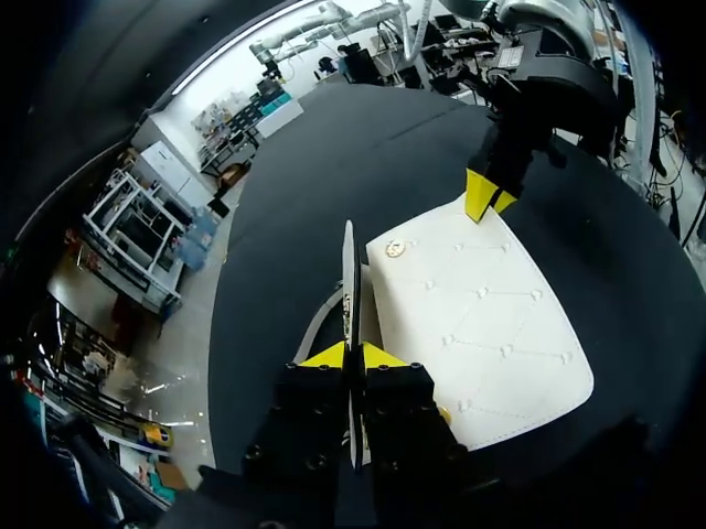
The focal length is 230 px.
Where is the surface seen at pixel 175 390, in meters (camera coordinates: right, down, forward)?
(-1.892, 1.374, 1.672)

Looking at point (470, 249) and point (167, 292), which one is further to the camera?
point (167, 292)

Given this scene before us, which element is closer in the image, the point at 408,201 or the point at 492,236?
the point at 492,236

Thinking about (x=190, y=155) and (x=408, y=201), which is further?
(x=190, y=155)

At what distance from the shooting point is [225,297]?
0.40 metres

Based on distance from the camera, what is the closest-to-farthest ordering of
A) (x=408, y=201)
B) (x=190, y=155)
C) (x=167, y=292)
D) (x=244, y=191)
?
(x=408, y=201) < (x=244, y=191) < (x=167, y=292) < (x=190, y=155)

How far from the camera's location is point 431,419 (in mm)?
62

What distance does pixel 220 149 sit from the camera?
4280mm

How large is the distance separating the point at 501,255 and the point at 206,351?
2.33 metres

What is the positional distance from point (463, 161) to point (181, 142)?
6.01 metres

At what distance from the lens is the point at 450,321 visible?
0.472ft

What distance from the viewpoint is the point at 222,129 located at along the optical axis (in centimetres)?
415.1

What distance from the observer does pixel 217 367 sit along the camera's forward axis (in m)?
0.30

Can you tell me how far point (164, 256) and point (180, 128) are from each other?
3412mm

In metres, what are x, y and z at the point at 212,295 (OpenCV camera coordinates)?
(-1.547, 0.369, 2.228)

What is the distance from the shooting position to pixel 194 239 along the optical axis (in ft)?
9.12

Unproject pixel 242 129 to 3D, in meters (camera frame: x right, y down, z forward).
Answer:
(-2.380, -2.866, 4.029)

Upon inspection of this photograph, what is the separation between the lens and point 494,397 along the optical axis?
3.87 inches

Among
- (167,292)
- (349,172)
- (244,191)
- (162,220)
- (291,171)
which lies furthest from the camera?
(162,220)

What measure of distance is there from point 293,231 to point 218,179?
5.52m

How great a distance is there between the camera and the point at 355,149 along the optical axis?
1.604 feet

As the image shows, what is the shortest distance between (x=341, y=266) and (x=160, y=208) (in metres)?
4.26

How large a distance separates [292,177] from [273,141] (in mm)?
694
